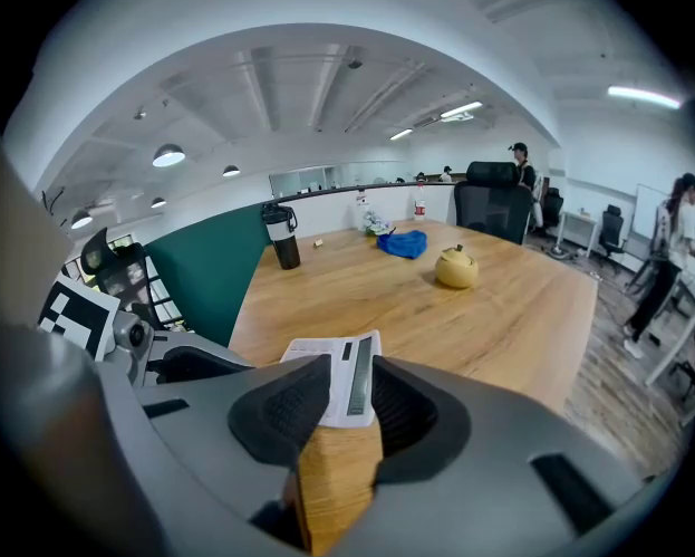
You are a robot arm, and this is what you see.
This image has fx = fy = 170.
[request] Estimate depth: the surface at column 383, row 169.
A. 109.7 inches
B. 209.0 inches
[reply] B.
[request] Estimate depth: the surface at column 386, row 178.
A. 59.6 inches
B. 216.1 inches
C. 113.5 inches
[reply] B.
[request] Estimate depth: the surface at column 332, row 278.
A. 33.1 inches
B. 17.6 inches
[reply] B.
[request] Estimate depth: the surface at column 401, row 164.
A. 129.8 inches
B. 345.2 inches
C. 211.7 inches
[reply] C.
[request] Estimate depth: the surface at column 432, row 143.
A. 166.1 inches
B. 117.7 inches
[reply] A.
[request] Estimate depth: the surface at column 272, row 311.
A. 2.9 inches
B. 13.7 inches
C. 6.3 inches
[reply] B.
